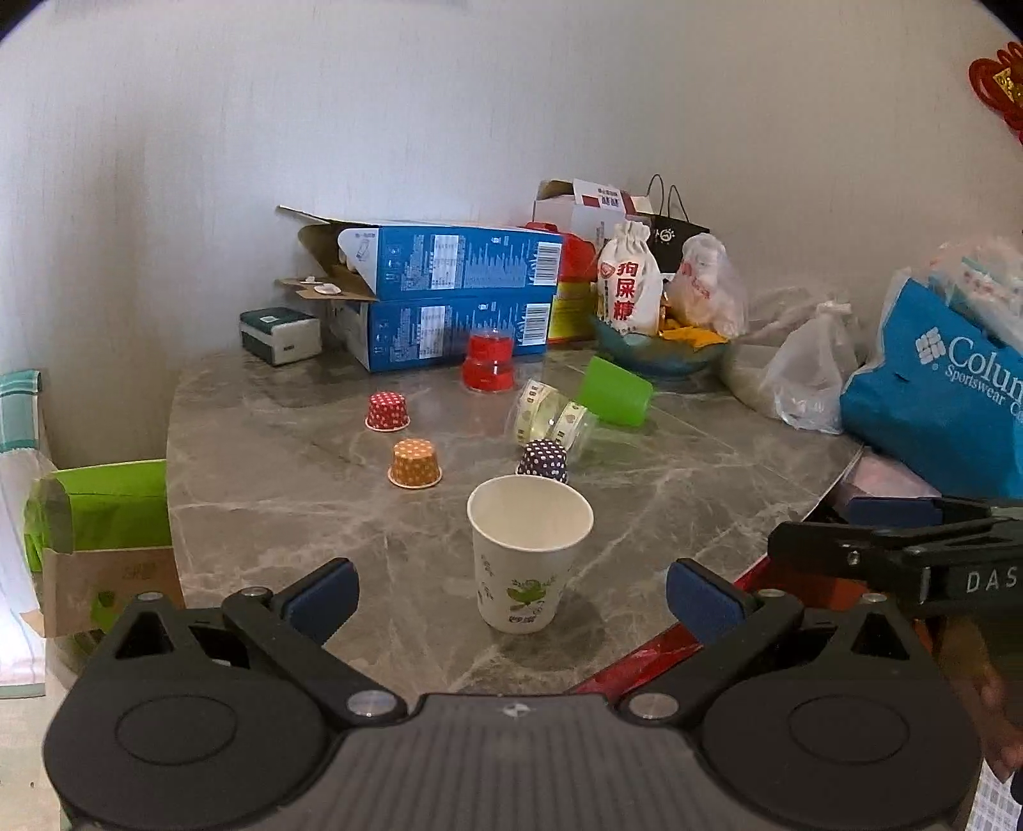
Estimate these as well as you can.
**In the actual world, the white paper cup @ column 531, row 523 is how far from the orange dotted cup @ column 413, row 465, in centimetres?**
It comes to 15.2 cm.

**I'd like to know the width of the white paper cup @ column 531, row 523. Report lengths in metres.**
Maybe 0.058 m.

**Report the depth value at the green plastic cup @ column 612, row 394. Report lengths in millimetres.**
The depth is 545 mm.

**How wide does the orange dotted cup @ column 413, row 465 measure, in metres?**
0.042 m, roughly.

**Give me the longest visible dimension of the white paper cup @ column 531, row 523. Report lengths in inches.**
Roughly 3.8 in.

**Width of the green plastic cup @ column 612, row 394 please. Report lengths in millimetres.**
About 84 mm across.

